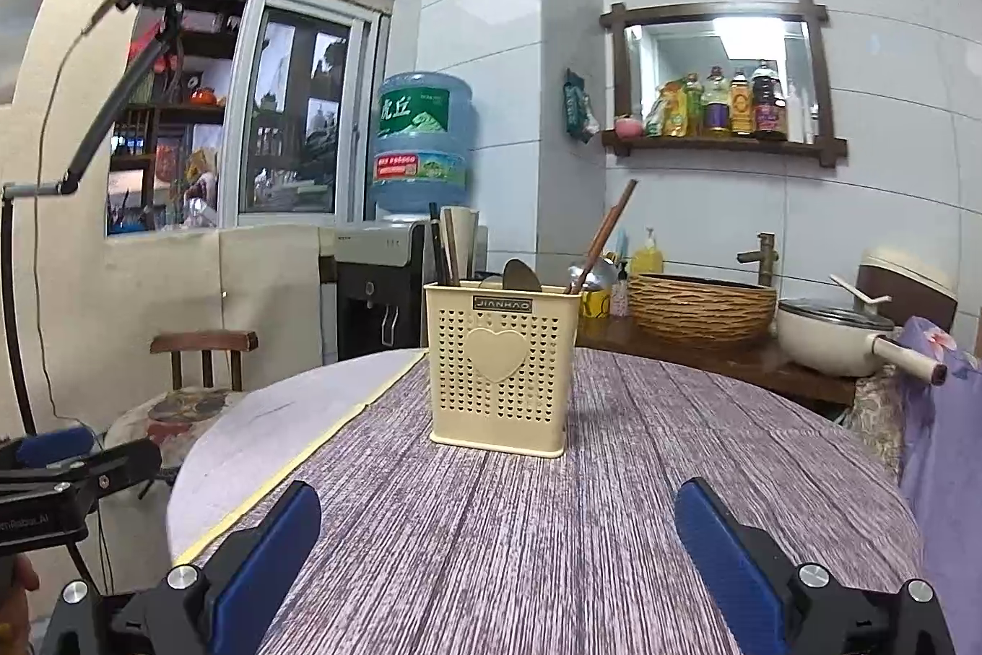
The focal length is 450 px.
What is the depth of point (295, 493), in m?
0.099
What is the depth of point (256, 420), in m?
0.447
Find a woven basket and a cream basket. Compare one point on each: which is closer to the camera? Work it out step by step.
Woven basket: pixel (670, 305), depth ≈ 89.1 cm
Cream basket: pixel (497, 348), depth ≈ 39.4 cm
Depths: 39.4 < 89.1
Answer: cream basket
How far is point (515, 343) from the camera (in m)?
0.389
